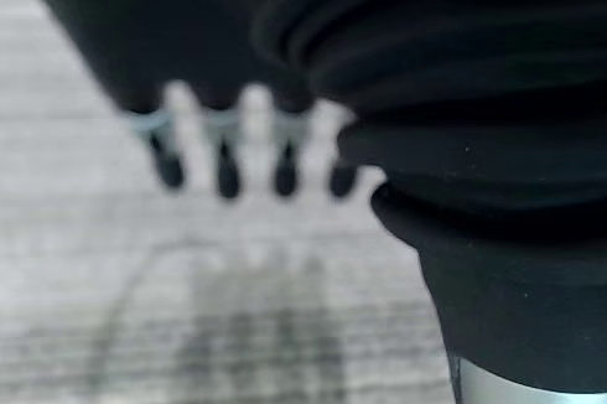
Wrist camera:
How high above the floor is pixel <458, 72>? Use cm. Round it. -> around 20 cm
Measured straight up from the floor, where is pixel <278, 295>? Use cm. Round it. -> around 0 cm
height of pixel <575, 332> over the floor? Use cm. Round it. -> around 17 cm
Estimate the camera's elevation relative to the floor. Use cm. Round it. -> around 24 cm
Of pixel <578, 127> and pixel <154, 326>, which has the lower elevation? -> pixel <154, 326>
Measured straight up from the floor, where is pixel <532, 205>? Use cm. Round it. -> around 19 cm
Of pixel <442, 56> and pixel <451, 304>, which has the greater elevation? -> pixel <442, 56>
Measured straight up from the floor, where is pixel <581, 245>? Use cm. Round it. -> around 19 cm
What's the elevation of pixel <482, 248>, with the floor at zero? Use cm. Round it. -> around 18 cm
